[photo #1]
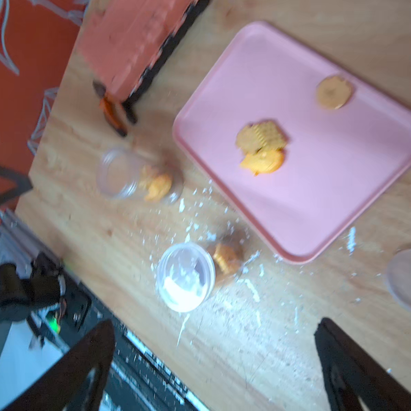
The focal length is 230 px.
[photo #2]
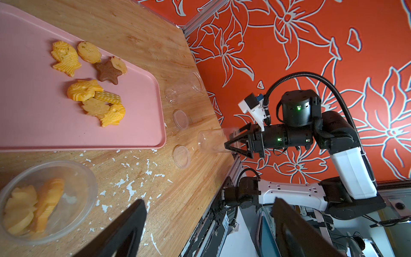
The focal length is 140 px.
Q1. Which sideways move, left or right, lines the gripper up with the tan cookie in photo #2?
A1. Left.

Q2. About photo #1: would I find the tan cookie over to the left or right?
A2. Right.

